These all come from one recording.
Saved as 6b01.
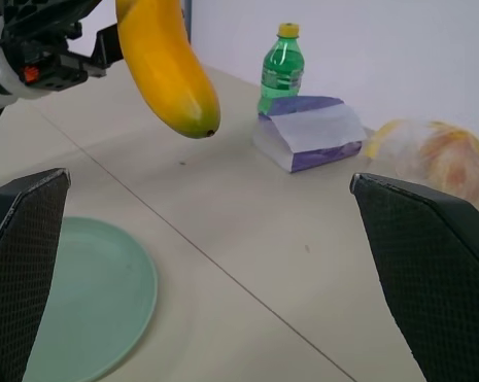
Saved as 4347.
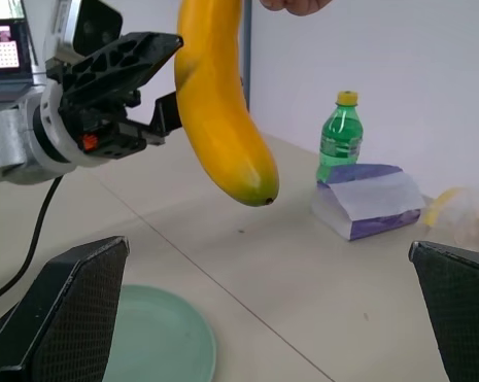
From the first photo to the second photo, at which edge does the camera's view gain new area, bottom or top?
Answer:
top
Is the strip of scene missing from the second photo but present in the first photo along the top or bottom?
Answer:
bottom
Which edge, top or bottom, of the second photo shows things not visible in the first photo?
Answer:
top
